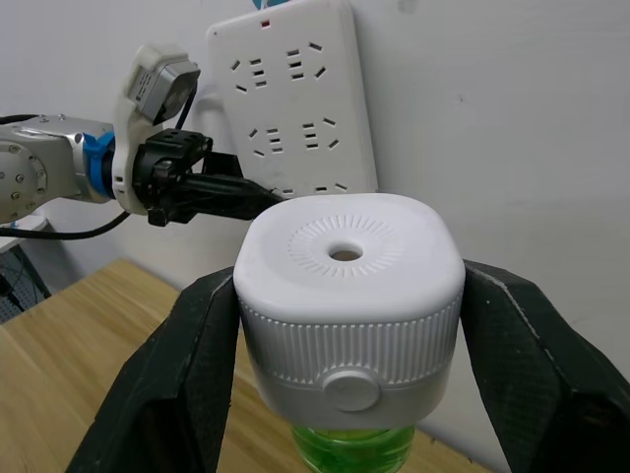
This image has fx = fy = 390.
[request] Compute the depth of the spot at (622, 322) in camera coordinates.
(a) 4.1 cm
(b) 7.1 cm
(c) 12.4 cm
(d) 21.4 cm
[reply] (d) 21.4 cm
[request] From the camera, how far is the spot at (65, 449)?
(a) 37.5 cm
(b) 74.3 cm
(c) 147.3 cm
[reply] (a) 37.5 cm
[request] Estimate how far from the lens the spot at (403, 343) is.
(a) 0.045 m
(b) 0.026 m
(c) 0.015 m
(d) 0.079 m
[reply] (d) 0.079 m
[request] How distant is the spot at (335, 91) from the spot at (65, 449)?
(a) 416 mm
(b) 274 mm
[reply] (a) 416 mm
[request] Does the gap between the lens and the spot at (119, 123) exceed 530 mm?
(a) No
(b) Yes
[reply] (a) No
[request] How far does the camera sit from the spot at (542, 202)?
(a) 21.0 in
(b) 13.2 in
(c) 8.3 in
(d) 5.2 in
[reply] (c) 8.3 in
